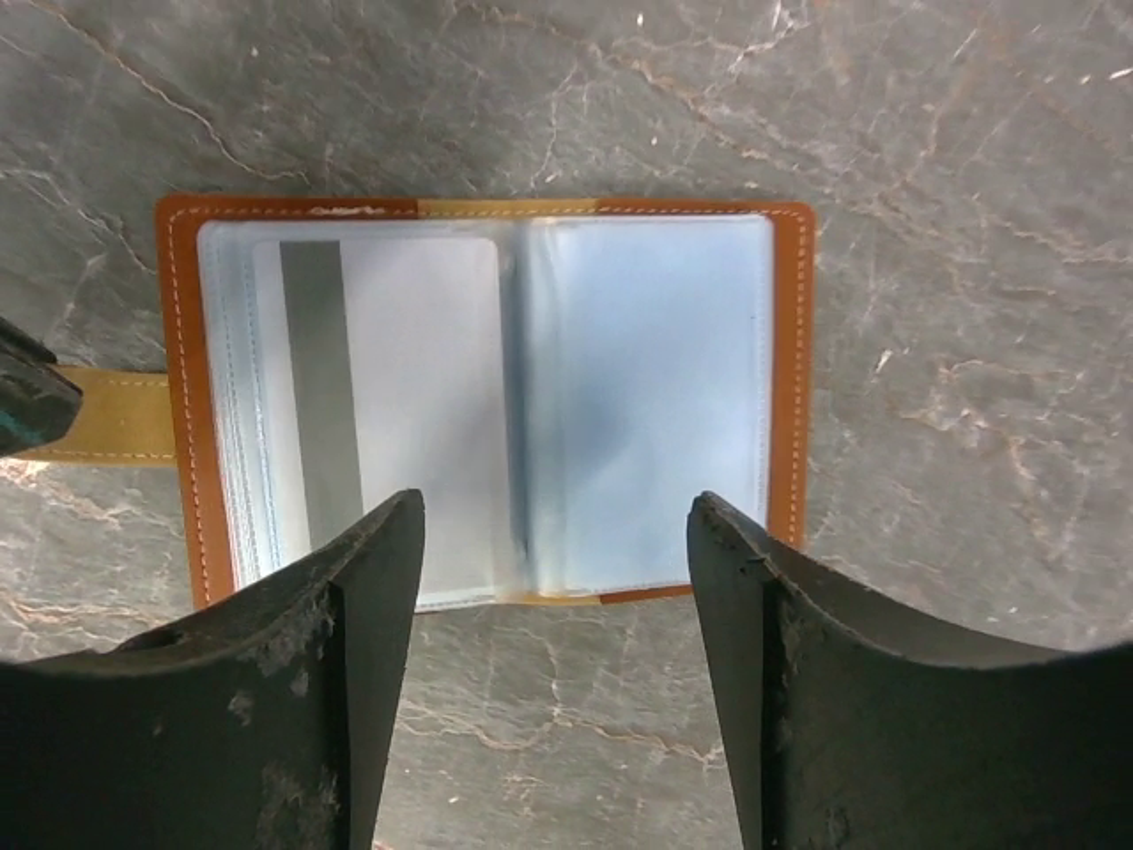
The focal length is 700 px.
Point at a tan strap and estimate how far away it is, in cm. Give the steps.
Position in the image: (124, 425)
Edge pixels: (96, 464), (102, 371)
Size in pixels = √((102 − 96)² + (464 − 371)²) = 93 px
Actual size ≈ 2.2 cm
Distance from the camera = focal length × actual size ÷ size in pixels = 700 × 2.2 ÷ 93 = 16.6 cm
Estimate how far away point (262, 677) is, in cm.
7.0
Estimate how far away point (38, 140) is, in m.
0.15
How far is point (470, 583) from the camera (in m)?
0.17
